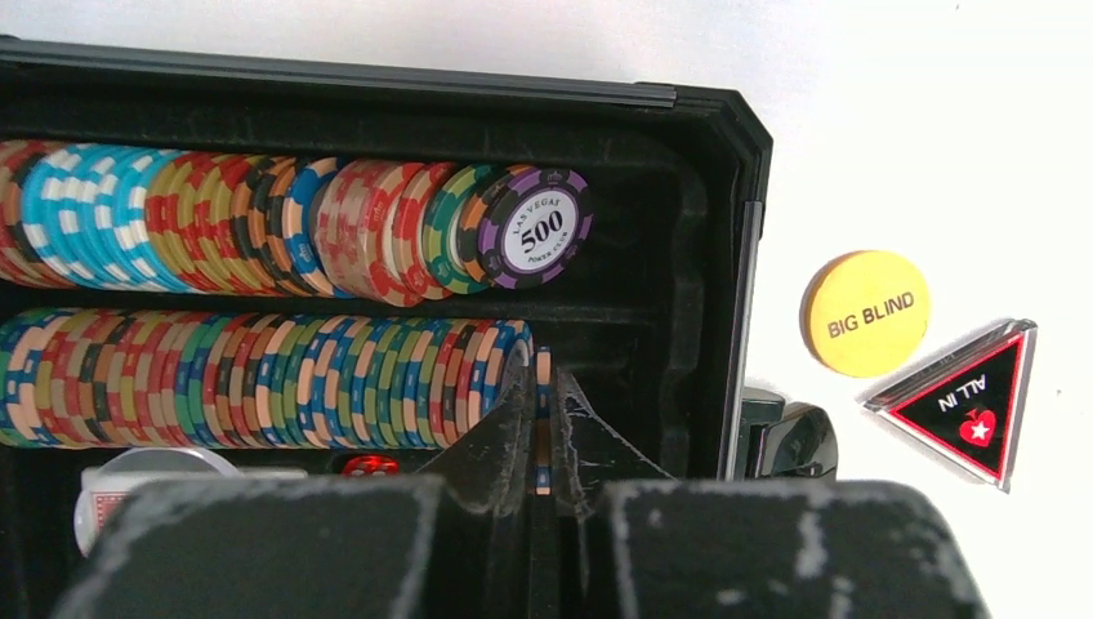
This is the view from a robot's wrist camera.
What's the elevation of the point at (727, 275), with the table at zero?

1.9 inches

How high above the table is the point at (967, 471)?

0.0 inches

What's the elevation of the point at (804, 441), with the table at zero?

1.0 inches

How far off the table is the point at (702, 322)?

1.7 inches

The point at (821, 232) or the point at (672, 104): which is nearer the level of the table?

The point at (821, 232)

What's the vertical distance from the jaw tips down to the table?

1.9 inches

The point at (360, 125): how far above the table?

1.4 inches

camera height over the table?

7.5 inches

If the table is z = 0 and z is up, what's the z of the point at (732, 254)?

1.9 inches

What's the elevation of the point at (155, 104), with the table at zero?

1.5 inches

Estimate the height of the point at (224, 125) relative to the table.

1.4 inches

